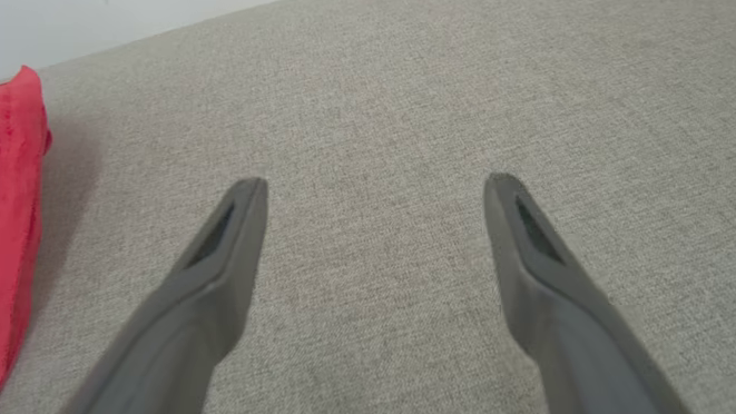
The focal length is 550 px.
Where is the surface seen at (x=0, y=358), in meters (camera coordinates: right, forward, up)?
(-0.125, 0.192, -0.052)

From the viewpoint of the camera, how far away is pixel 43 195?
0.265 m

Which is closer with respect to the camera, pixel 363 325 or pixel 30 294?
pixel 363 325

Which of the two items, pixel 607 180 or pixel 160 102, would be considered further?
pixel 160 102

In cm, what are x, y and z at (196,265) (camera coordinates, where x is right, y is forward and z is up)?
(-2.8, 9.0, -0.9)

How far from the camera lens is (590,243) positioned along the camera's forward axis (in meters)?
0.183

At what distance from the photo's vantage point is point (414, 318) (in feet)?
0.581

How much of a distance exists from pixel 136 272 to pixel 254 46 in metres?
0.185

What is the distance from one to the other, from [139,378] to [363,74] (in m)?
0.238

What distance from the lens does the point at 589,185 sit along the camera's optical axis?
20.1 centimetres

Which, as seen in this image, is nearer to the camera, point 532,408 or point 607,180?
point 532,408

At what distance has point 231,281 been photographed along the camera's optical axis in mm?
88

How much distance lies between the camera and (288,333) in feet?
0.598

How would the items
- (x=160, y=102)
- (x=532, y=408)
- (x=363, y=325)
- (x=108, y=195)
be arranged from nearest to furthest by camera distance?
(x=532, y=408)
(x=363, y=325)
(x=108, y=195)
(x=160, y=102)

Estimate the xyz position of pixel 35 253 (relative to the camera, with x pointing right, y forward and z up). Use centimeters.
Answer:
(-13.0, 21.8, -1.8)

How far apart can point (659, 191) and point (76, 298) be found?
0.724 ft

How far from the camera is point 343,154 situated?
24.1cm

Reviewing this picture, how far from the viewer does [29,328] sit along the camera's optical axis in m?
0.205

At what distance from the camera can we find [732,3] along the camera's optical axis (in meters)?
0.281

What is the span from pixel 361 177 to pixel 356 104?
0.178 ft

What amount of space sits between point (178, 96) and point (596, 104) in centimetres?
22.4

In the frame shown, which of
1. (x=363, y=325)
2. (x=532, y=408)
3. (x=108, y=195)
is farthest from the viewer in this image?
(x=108, y=195)

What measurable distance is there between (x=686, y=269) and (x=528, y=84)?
119 mm
